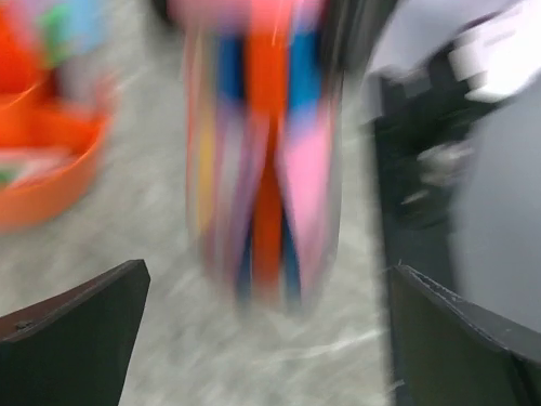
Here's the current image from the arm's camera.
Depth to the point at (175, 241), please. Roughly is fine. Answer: 0.38 m
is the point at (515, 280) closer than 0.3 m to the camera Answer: No
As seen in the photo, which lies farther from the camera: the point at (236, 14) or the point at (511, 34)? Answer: The point at (511, 34)
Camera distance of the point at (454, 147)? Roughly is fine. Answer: 0.50 m
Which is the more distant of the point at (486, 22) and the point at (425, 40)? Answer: The point at (425, 40)
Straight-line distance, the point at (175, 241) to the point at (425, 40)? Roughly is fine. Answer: 0.48 m
